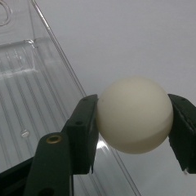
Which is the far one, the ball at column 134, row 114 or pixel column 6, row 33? pixel column 6, row 33
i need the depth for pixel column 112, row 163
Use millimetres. 178
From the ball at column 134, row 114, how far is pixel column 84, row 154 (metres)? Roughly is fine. 0.03
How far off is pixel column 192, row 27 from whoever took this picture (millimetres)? 321
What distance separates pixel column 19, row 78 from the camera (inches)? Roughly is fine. 8
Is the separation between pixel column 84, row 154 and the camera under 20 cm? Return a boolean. true
